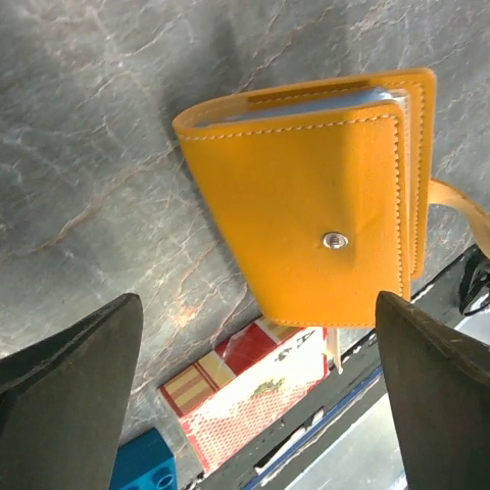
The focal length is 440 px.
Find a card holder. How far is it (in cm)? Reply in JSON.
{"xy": [314, 183], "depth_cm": 14.0}
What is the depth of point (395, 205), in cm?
14.2
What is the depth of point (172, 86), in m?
0.138
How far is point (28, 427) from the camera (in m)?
0.076
